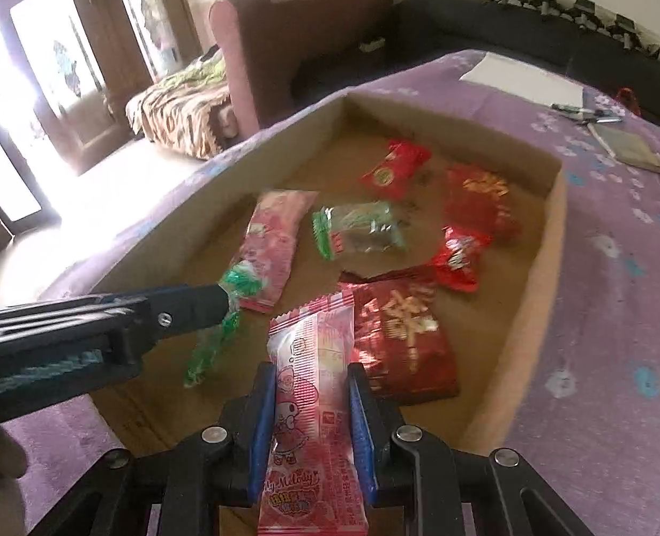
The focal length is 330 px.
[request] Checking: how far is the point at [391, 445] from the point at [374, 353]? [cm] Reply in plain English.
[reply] Straight-line distance, the point at [391, 445] to the point at [374, 353]: 6.6 cm.
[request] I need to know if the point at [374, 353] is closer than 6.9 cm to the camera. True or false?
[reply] false
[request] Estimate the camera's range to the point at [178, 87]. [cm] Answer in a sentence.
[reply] The camera sees the point at [178, 87] at a depth of 179.2 cm.
